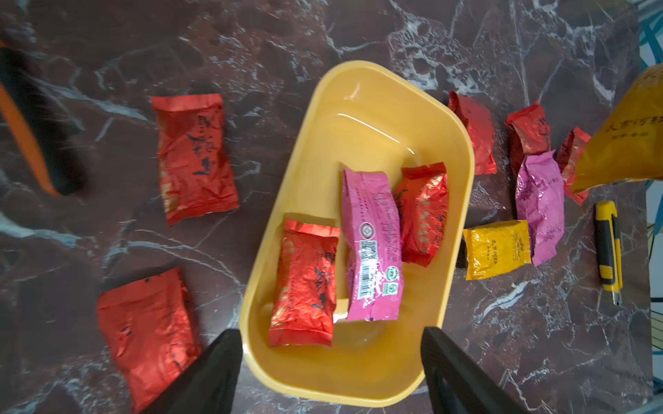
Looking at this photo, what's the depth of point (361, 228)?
0.210 metres
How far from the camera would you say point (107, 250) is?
0.186 metres
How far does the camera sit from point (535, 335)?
0.330 metres
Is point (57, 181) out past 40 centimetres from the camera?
no
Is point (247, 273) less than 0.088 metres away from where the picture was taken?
no
